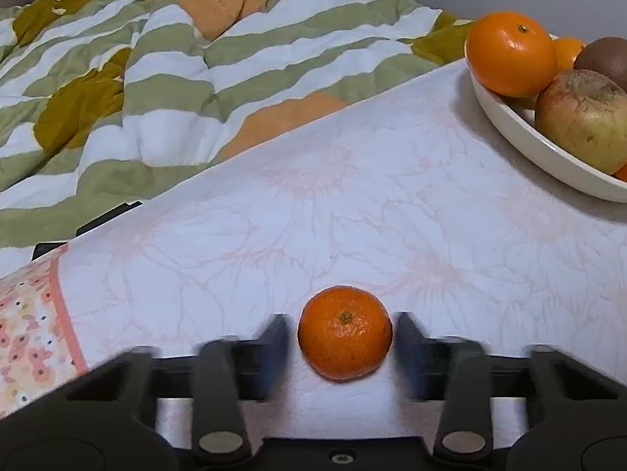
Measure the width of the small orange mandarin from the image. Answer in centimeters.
approximately 3.5 cm

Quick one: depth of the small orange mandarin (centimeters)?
approximately 14.3 cm

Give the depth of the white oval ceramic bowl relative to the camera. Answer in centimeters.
approximately 21.4 cm

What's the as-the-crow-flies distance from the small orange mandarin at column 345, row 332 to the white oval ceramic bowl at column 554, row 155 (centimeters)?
approximately 16.1 cm

